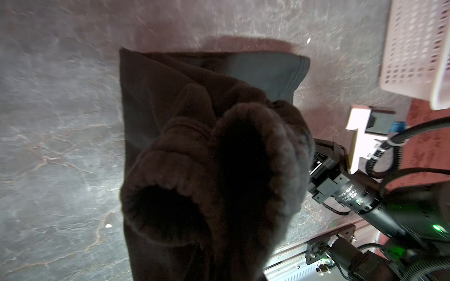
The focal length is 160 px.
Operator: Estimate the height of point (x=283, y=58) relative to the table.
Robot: 1.2 inches
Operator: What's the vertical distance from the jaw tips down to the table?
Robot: 6.3 inches
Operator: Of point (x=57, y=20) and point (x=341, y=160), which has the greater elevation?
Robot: point (x=341, y=160)
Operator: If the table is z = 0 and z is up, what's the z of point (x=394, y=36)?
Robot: 0.9 inches
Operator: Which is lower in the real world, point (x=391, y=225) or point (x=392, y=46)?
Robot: point (x=392, y=46)
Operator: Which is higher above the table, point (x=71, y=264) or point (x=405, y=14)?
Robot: point (x=405, y=14)
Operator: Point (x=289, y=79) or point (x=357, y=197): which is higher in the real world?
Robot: point (x=357, y=197)
